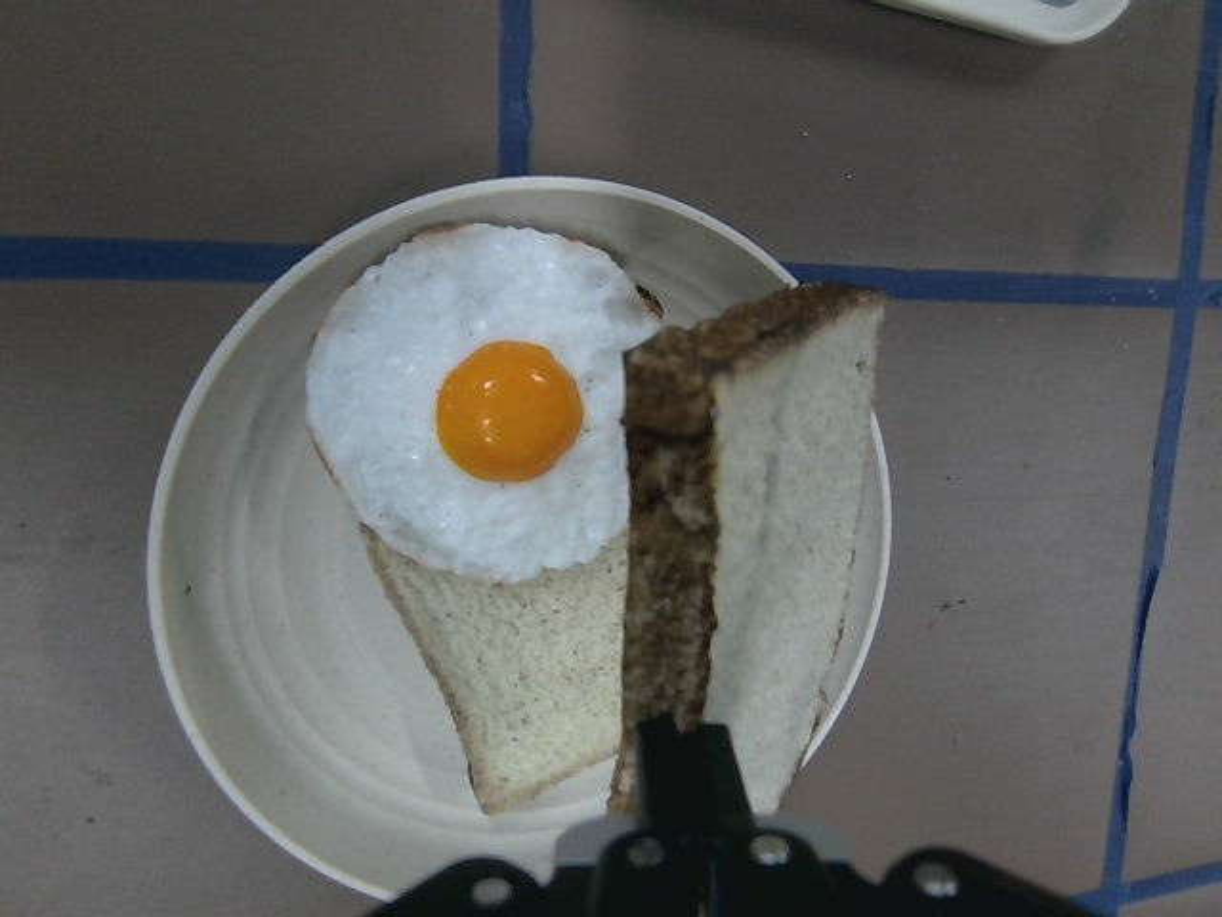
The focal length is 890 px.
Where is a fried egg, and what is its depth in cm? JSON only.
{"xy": [464, 373], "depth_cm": 21.3}
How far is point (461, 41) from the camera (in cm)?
23.3
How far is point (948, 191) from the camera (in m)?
0.283
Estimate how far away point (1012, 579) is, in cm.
31.5
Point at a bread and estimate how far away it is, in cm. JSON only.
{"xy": [520, 654], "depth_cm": 24.2}
